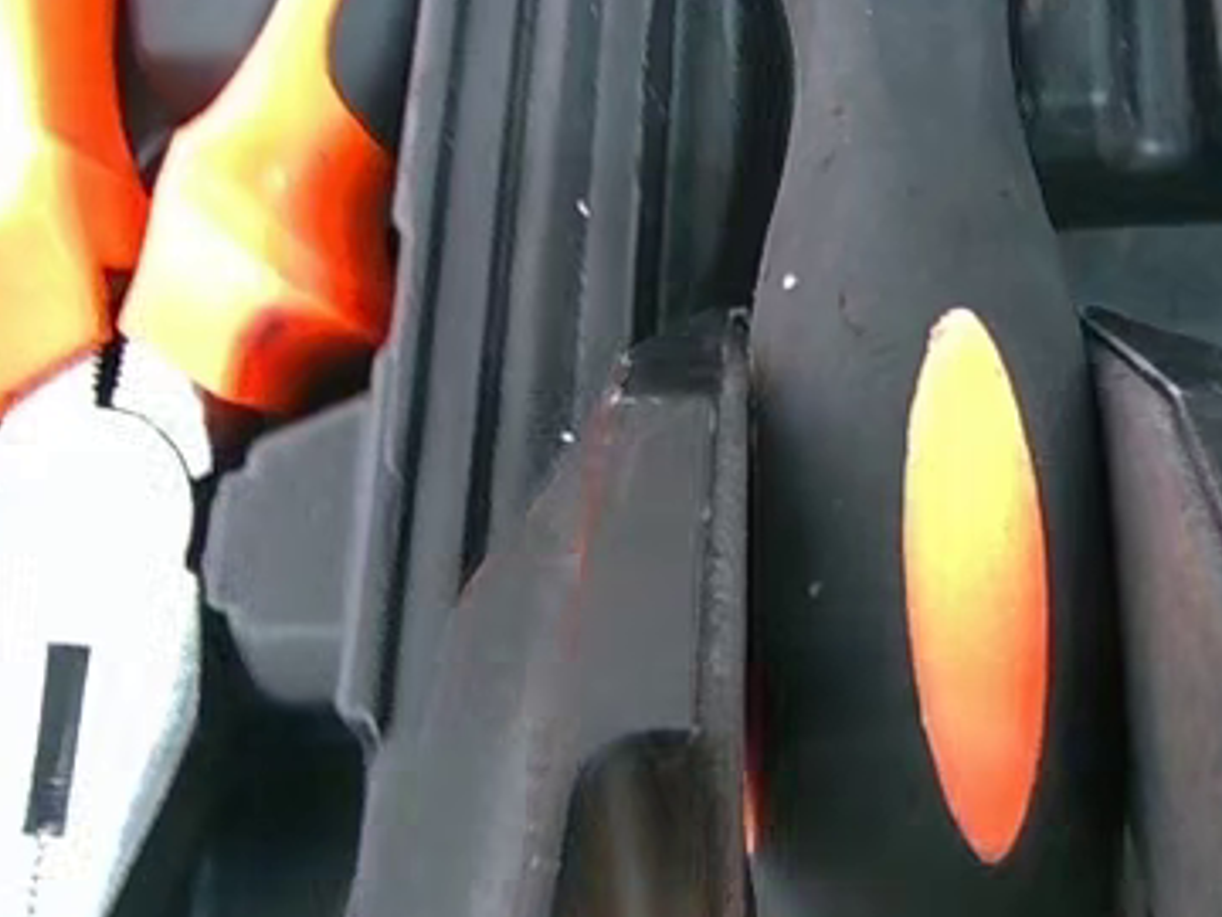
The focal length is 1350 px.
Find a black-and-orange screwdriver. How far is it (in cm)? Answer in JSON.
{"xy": [918, 490], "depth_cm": 7.5}
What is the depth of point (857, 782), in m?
0.073
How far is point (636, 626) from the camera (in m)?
0.062
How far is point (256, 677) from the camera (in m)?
0.103
